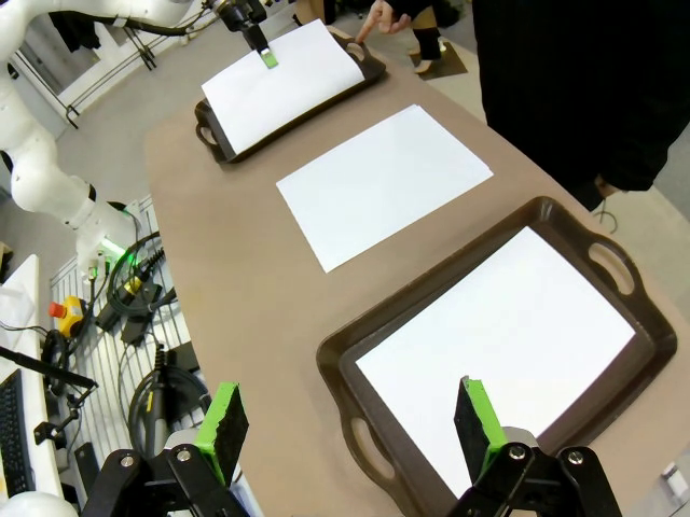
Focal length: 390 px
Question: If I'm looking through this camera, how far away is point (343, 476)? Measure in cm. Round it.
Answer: Roughly 42 cm

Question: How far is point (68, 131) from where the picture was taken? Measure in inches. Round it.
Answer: Roughly 122 in

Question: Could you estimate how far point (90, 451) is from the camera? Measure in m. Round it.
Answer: Roughly 0.68 m

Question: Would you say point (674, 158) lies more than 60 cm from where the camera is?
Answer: Yes

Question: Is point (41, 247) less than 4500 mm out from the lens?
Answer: Yes

